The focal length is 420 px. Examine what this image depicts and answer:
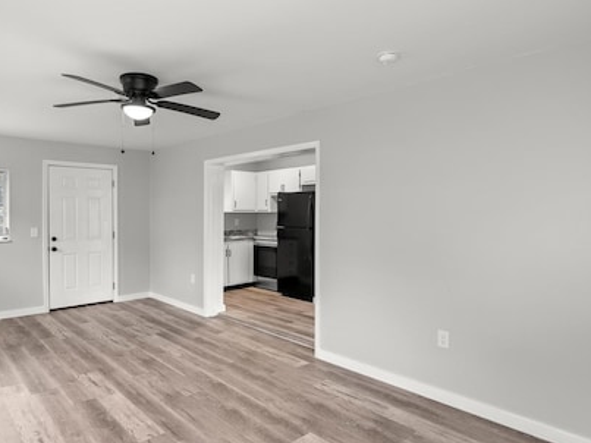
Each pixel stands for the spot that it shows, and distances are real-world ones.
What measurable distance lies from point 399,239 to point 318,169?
39.4 inches

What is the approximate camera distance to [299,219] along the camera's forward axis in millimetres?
6349

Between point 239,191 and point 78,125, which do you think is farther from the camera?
point 239,191

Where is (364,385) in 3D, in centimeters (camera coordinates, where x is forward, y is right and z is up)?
(341, 52, -129)

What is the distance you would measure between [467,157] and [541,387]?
1.52 m

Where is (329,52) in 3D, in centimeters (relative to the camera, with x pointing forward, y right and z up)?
(259, 19, 104)

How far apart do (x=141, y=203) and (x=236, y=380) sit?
376cm

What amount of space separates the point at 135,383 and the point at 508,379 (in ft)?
8.68

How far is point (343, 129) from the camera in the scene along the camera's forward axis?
3.75 meters

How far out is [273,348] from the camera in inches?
165

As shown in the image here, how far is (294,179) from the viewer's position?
270 inches

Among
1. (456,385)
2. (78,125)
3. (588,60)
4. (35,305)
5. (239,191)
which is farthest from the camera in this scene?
(239,191)

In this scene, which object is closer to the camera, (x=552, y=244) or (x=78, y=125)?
(x=552, y=244)

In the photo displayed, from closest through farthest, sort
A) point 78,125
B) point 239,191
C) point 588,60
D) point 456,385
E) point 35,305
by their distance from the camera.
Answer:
point 588,60 → point 456,385 → point 78,125 → point 35,305 → point 239,191

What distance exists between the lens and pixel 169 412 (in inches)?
109

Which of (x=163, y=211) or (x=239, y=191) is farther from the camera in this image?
(x=239, y=191)

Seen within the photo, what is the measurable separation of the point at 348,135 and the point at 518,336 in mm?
1956

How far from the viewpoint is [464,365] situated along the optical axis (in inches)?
121

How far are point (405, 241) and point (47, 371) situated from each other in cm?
315

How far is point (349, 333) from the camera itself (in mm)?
3741

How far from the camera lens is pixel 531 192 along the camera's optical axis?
110 inches

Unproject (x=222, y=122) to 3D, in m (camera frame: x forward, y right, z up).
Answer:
(4.42, -0.81, 1.07)

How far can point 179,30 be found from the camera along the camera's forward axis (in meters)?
2.17
